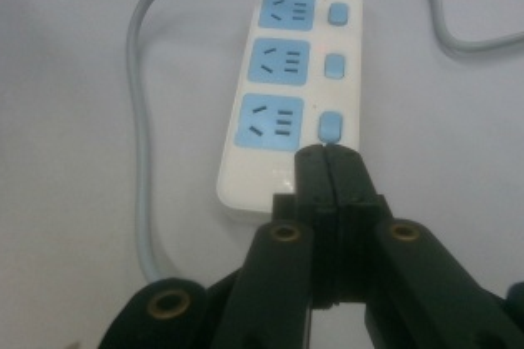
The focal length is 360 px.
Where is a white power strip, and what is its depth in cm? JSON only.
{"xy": [290, 85], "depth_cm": 20.7}
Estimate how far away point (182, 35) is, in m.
0.261
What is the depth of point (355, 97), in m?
0.205
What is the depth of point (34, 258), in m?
0.193
